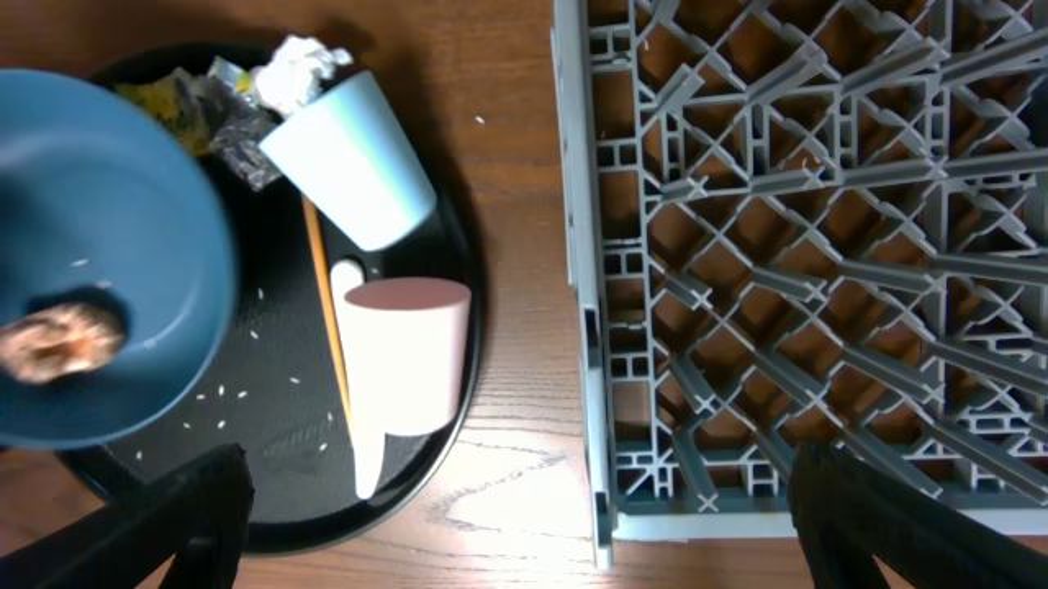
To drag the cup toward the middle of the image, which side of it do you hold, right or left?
right
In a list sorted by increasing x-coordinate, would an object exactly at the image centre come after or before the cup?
after
